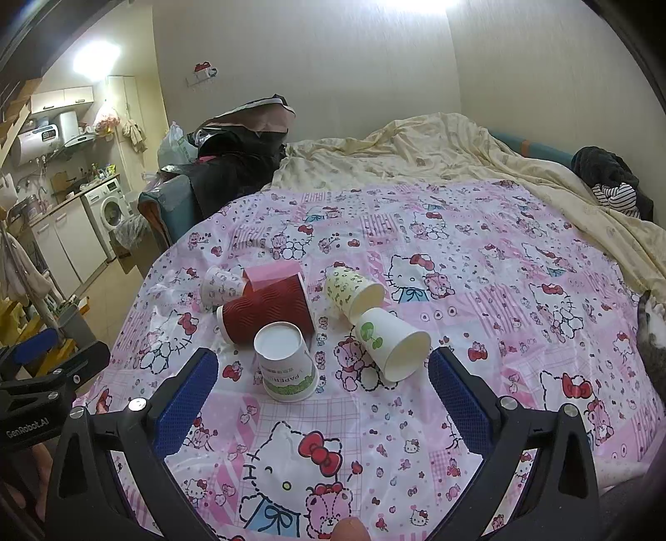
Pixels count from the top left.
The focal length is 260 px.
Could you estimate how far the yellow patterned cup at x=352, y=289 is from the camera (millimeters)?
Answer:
approximately 345 mm
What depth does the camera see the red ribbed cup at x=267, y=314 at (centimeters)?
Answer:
approximately 32.3 cm
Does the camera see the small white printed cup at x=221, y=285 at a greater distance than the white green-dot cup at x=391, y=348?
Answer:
yes
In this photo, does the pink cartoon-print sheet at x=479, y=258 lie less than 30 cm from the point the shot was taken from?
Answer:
no
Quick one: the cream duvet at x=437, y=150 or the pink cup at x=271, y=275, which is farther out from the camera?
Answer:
the cream duvet
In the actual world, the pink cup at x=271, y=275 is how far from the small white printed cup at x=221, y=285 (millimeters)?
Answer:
approximately 84 mm
